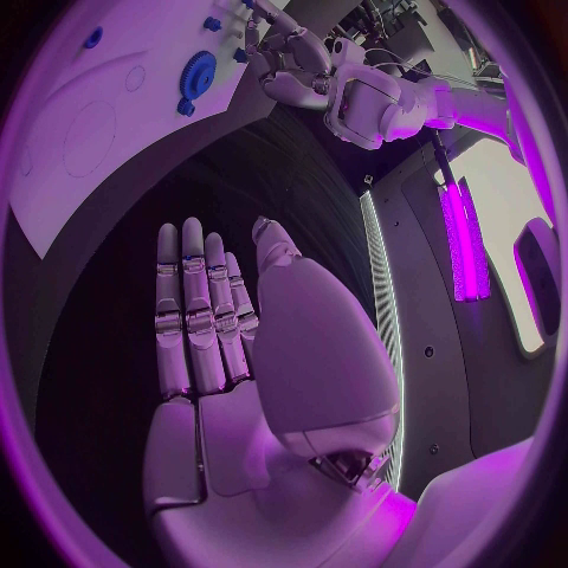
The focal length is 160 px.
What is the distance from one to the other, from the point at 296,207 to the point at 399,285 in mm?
1225

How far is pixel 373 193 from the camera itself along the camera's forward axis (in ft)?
7.535

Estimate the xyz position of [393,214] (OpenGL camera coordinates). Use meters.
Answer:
(1.529, 0.743, -1.753)

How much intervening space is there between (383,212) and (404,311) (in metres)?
1.315

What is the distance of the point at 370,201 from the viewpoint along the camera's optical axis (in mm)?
2243

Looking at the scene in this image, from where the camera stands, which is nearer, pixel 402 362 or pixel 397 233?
pixel 402 362

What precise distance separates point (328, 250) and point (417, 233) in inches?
48.16

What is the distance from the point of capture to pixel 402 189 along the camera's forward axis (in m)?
1.723

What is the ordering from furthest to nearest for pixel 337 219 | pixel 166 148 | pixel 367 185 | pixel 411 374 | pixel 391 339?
pixel 367 185, pixel 337 219, pixel 391 339, pixel 411 374, pixel 166 148

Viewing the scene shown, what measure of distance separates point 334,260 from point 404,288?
868 mm

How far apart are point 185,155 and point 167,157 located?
6.4cm

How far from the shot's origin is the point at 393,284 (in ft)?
4.635

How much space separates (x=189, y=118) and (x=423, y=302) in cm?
170.8

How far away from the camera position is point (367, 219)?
2.164 m

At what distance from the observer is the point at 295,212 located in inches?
38.23

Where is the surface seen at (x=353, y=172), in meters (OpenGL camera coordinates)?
(1.251, 1.522, -2.302)

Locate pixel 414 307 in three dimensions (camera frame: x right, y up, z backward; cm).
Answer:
(121.3, -16.8, -112.7)

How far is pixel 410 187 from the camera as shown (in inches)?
63.52

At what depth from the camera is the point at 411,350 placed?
1.010 metres

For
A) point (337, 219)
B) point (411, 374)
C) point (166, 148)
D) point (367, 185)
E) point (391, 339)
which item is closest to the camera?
point (166, 148)

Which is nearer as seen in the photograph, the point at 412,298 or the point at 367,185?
the point at 412,298

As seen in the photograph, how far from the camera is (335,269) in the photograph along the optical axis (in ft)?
3.526
